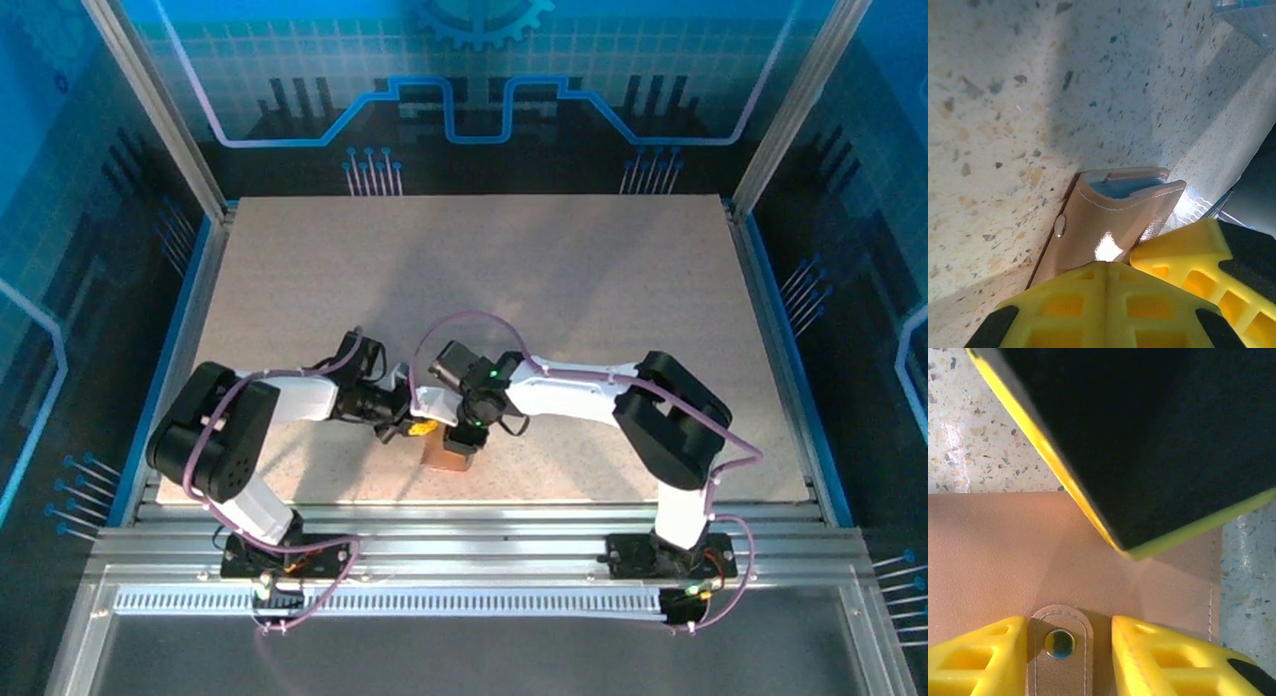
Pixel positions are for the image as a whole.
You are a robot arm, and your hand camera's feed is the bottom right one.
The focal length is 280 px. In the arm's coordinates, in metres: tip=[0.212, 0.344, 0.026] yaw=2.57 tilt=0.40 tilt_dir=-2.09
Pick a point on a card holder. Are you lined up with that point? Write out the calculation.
Card holder: at (993, 559)
Where the gripper would land: (1070, 630)
Error right in the image ~ -0.025 m
Error up in the image ~ 0.023 m
Image right, in the arm's axes = (cos(yaw), sin(yaw)) = (cos(2.57), sin(2.57)) = (-0.841, 0.541)
Image up, in the arm's axes = (-sin(yaw), cos(yaw)) = (-0.541, -0.841)
Move = error right * image right + error up * image up = -0.025 * (-0.841, 0.541) + 0.023 * (-0.541, -0.841) = (0.009, -0.033) m
Goal = tip + move = (0.212, 0.344) + (0.009, -0.033) = (0.221, 0.311) m
Length of the move = sqrt(0.009**2 + (-0.033)**2) = 0.034 m
Lined up (within 0.02 m)? 0.034 >= 0.02, so no
